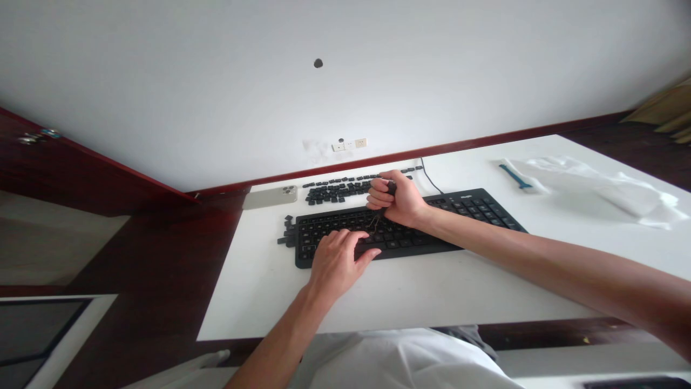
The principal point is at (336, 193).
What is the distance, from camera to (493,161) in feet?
1.372

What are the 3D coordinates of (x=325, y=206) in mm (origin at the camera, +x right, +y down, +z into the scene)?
(-27, 43, 428)

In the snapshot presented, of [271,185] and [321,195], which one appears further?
[271,185]

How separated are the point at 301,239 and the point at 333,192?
17.4 cm

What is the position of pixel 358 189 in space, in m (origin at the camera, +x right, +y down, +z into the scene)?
(0.058, -0.015, 0.443)

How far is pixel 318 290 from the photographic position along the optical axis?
0.832 ft

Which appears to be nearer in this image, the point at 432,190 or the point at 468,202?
the point at 468,202

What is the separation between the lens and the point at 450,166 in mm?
432

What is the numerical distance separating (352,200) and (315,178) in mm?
155

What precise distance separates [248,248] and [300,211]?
16.0cm

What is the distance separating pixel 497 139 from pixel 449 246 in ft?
5.017

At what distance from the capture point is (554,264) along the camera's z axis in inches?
8.06

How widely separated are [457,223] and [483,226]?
35mm

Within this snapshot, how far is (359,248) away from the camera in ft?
1.078

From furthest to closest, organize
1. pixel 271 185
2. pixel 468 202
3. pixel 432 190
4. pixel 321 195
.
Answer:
1. pixel 271 185
2. pixel 321 195
3. pixel 432 190
4. pixel 468 202

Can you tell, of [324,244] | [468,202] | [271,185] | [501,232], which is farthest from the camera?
[271,185]

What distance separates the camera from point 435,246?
0.303m

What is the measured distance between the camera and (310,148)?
1.294m

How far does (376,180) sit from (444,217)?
0.130 metres

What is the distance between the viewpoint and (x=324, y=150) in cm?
133.8

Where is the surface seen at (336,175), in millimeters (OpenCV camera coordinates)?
(-1, -72, 504)

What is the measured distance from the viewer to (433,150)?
1.333 metres

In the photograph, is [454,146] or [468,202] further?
[454,146]
